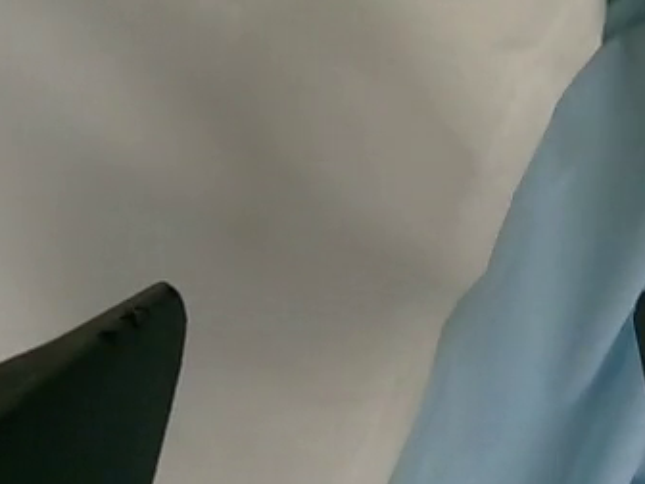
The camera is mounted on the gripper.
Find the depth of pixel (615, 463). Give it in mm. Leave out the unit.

314

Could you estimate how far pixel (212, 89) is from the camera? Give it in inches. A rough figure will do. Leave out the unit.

12

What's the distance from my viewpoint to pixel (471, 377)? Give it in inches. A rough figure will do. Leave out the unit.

13

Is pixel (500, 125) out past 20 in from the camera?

No.

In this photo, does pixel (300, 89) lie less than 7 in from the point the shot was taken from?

No.

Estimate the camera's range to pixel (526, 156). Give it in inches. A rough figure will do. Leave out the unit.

13

